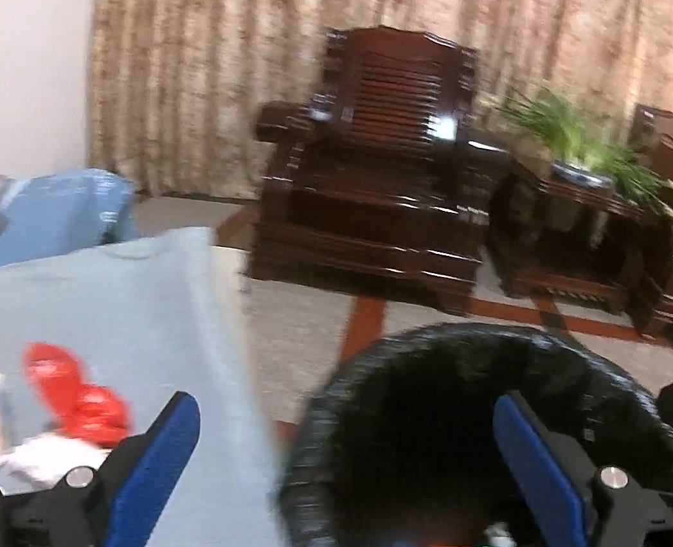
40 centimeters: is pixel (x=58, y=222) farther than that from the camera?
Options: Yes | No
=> Yes
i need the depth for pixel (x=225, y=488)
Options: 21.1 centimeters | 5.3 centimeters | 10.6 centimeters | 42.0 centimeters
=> 21.1 centimeters
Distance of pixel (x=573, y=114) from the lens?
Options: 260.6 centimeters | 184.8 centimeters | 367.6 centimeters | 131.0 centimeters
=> 131.0 centimeters
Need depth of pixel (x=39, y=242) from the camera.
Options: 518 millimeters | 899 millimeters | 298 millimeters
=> 518 millimeters
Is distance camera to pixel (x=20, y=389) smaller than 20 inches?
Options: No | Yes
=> Yes
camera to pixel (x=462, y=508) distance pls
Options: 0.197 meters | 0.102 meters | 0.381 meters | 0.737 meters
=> 0.381 meters
